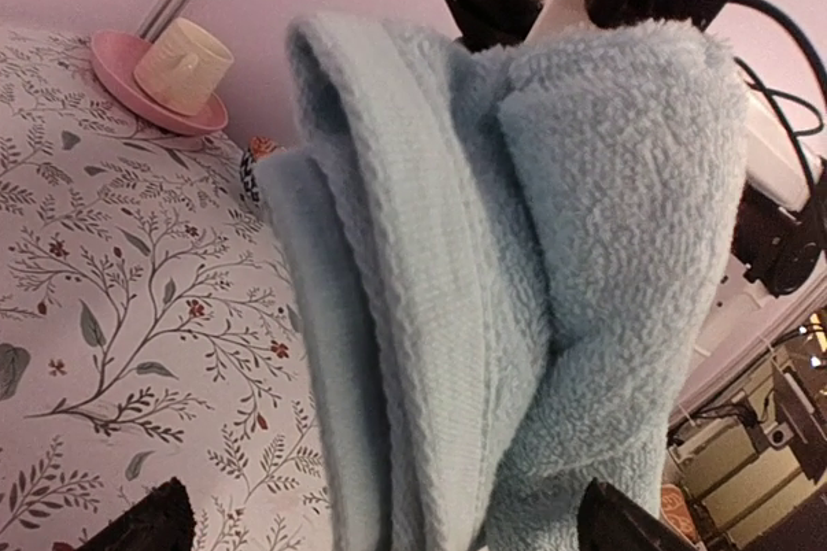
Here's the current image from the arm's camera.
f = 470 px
| forward reach from the jaw tips to the towel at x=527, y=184 | 1.7 cm |
| required lateral move for the towel | right |
